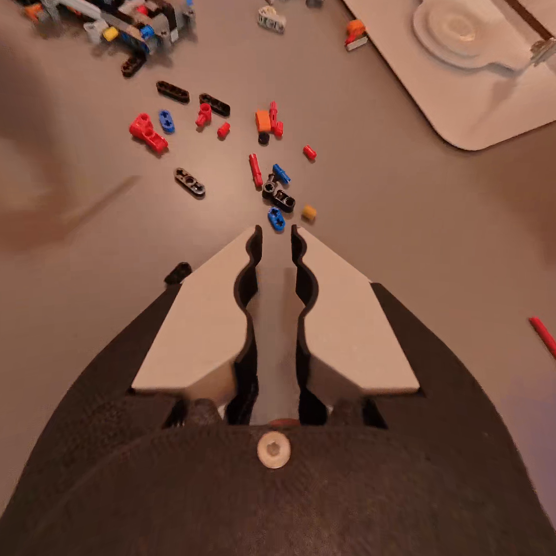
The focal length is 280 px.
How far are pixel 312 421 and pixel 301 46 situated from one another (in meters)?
0.28

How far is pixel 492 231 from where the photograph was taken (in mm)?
204

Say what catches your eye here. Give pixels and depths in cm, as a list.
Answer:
- blue connector [276, 218]: 17.4 cm

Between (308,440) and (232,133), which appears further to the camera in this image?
(232,133)

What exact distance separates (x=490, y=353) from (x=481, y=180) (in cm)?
13.2

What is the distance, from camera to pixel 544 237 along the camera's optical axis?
0.692ft

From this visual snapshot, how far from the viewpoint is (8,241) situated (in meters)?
0.15

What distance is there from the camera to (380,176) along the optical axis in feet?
0.66

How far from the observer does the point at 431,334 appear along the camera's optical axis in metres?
0.08

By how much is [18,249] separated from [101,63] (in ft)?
0.46

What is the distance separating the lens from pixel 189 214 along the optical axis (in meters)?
0.17

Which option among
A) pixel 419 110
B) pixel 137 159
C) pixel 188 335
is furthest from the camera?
pixel 419 110

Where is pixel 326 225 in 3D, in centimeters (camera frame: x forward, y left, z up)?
(18.4, -3.3, 3.6)

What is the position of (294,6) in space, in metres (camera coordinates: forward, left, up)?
(0.229, -0.014, 0.241)

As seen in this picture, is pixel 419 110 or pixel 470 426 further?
pixel 419 110

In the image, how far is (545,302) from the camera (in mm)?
197

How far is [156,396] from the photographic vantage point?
6.4 centimetres

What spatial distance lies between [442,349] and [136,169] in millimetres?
185
